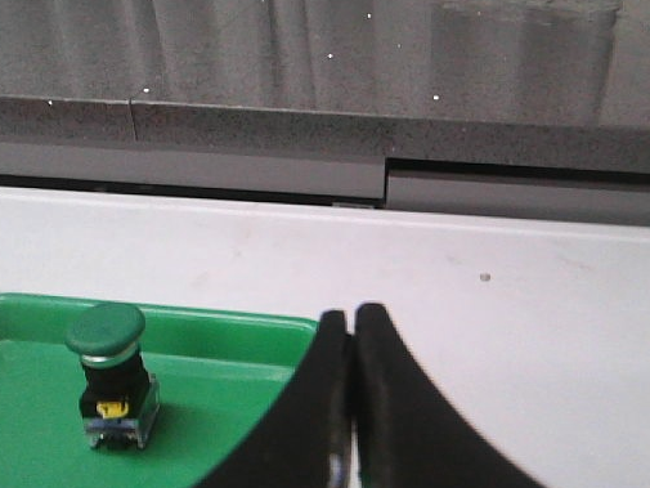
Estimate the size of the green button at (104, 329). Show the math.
True size ~ 3.6 cm
Edge pixels: (68, 329), (143, 329)
Size in the image = 143 - 68 = 75 px
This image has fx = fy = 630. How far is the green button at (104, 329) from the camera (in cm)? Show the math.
Depth = focal length * true size / size in the image = 630 * 3.6 / 75 = 30.2 cm
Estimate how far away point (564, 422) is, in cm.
37.0
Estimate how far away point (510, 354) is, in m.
0.419
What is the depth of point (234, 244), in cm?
52.9
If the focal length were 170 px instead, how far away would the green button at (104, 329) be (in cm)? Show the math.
Depth = focal length * true size / size in the image = 170 * 3.6 / 75 = 8.2 cm
